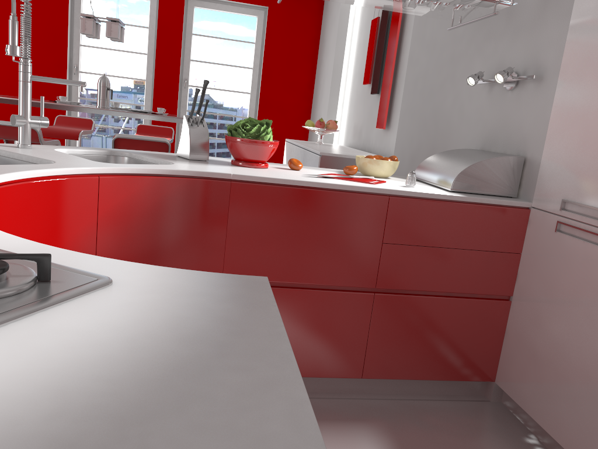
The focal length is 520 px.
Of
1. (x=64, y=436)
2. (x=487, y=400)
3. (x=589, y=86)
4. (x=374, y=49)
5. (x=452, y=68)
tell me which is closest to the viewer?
(x=64, y=436)

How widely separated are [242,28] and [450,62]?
421 cm

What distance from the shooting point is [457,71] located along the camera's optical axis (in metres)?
2.80

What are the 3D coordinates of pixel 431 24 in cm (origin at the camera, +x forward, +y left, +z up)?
(318, -82, 123)

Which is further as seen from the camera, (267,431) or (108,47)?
(108,47)

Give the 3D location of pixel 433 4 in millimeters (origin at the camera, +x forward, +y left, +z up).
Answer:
(2155, -560, 912)

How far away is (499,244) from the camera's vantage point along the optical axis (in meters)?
2.09

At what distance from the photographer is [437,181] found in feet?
7.31

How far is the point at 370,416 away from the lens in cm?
202

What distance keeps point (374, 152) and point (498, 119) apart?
7.80ft

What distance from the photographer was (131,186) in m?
1.71

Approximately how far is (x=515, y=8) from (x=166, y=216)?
177 centimetres

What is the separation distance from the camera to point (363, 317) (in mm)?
2061

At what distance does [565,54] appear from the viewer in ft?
6.40

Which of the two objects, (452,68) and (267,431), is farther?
(452,68)

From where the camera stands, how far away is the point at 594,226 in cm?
175

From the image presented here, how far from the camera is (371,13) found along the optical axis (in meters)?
5.18

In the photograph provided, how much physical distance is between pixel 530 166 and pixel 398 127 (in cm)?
158

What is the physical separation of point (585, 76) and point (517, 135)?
410 millimetres

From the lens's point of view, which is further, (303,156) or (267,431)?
(303,156)

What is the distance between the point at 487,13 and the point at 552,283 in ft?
3.77

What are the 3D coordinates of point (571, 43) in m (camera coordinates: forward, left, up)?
(1.92, -1.01, 0.67)

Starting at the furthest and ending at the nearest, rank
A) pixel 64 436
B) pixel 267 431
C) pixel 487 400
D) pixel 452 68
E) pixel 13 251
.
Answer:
pixel 452 68, pixel 487 400, pixel 13 251, pixel 267 431, pixel 64 436
